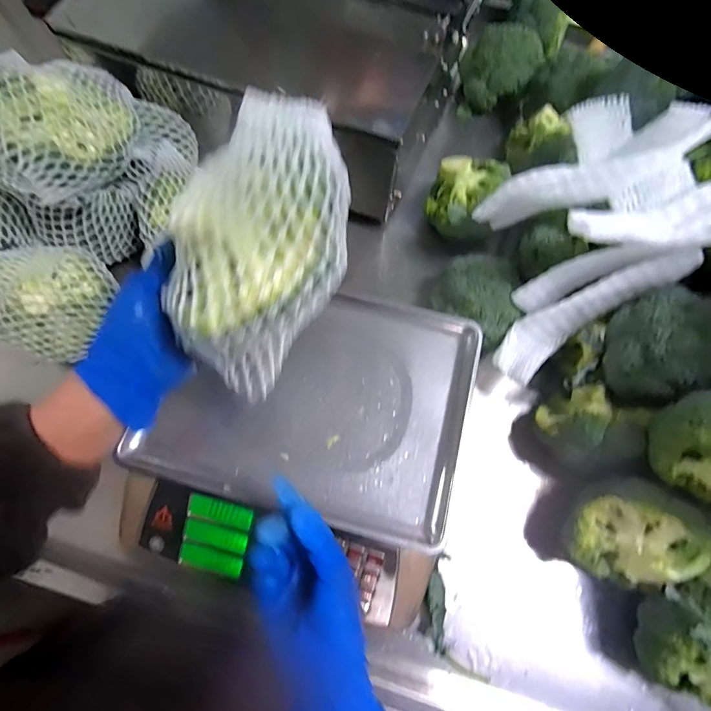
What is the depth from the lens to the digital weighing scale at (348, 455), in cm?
45.3
